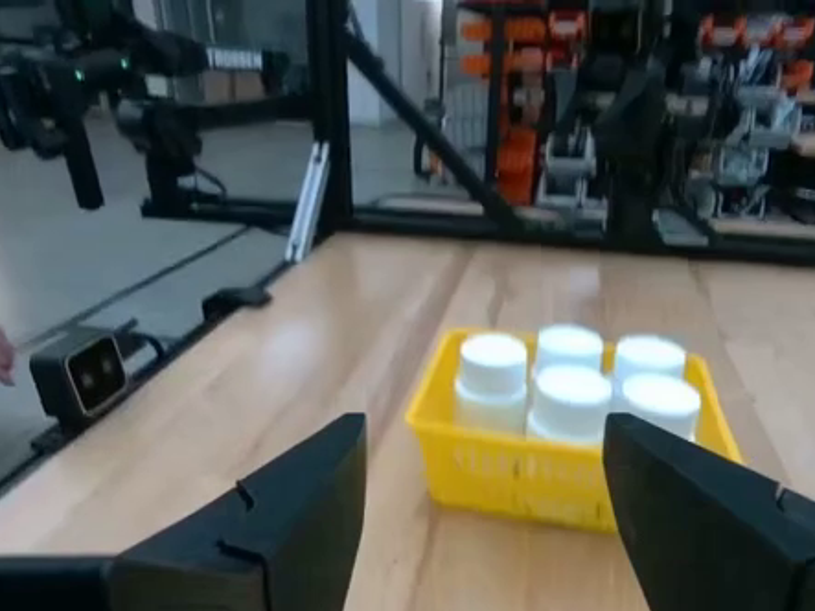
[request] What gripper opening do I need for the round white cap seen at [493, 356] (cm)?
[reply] 3.5 centimetres
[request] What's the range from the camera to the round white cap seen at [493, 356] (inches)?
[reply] 12.5 inches
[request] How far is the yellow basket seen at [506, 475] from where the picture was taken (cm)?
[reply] 29.3 centimetres
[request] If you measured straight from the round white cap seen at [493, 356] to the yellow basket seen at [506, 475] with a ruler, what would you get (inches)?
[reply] 2.5 inches
